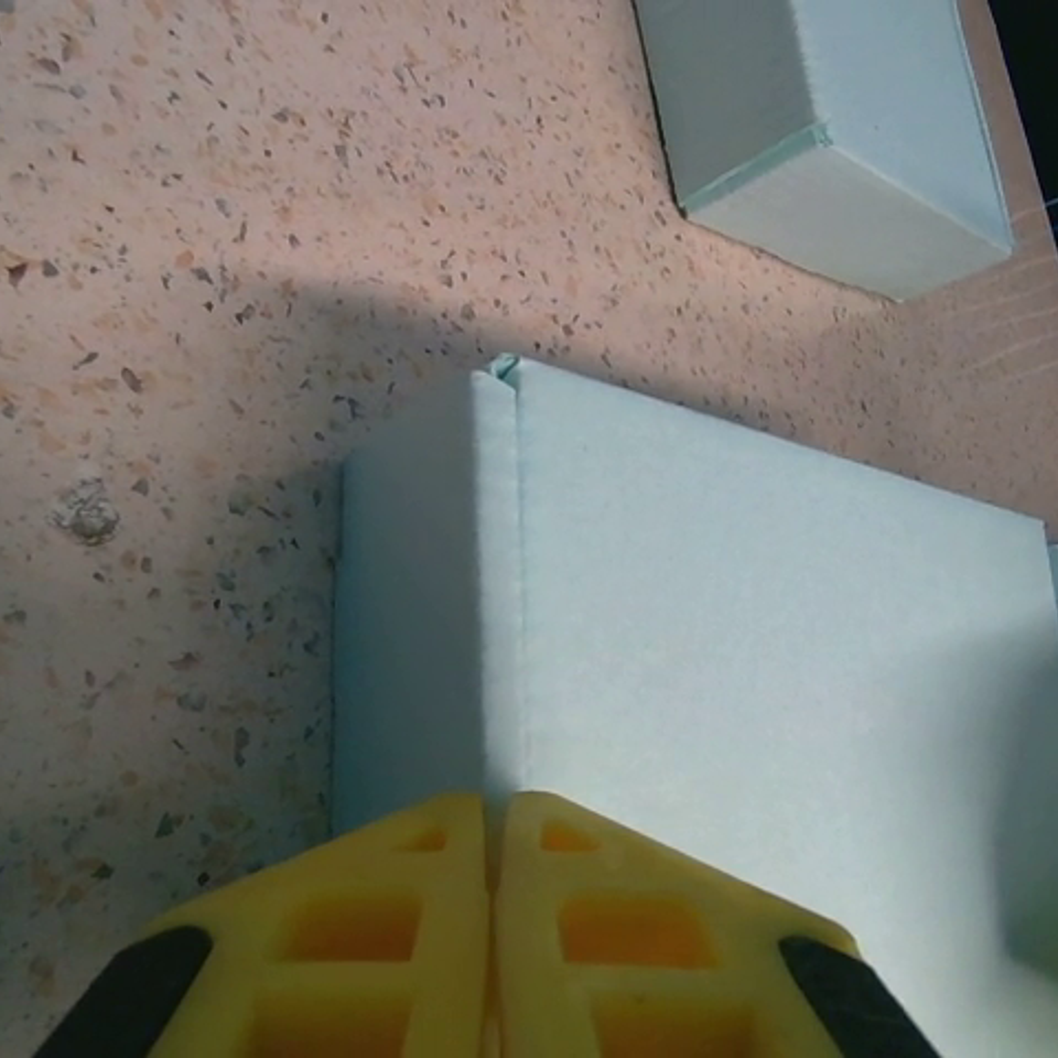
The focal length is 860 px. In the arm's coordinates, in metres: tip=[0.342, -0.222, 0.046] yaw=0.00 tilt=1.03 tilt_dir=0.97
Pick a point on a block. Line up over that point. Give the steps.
Block: pixel (825, 133)
Spot straight below the gripper: (305, 832)
Offset right in the image ≈ 0.101 m
Offset up in the image ≈ 0.154 m
Image right, in the arm's axes = (cos(yaw), sin(yaw)) = (cos(0.00), sin(0.00)) = (1.000, 0.000)
Image up, in the arm's axes = (-sin(yaw), cos(yaw)) = (0.000, 1.000)
Move = offset right × image right + offset up × image up = 0.101 × (1.000, 0.000) + 0.154 × (0.000, 1.000) = (0.101, 0.154) m
Goal = tip + move = (0.342, -0.222) + (0.101, 0.154) = (0.443, -0.068) m
Distance to move = √(0.101² + 0.154²) = 0.184 m
Lined up to begin with (within 0.02 m)? 0.184 ≥ 0.02, so no
